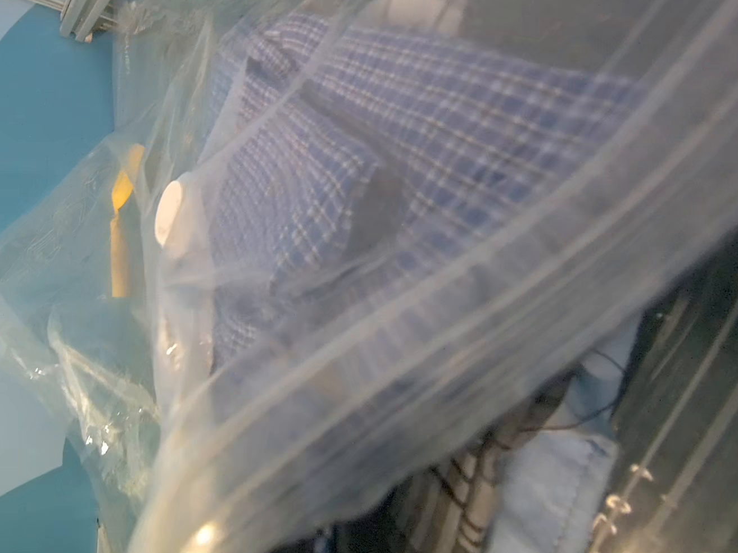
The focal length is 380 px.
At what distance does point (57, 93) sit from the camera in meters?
0.461

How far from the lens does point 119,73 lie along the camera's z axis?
47.3 cm

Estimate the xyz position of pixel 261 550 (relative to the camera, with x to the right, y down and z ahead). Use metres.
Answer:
(-0.020, 0.046, 0.069)

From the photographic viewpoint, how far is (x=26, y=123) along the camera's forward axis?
44.2 centimetres

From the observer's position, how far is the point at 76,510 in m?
0.604

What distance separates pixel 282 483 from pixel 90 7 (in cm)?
57.6

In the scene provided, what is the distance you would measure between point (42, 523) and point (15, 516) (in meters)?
0.046

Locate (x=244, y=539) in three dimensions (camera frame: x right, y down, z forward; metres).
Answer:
(-0.024, 0.047, 0.072)

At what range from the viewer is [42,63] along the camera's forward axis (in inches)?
17.54

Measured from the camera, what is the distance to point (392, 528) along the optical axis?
0.377 ft

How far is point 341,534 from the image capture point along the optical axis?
72mm

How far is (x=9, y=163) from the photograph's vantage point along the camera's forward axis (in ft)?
1.428

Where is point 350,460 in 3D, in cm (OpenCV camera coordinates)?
(-0.5, 3.6, 8.3)

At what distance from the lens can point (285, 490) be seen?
76 mm
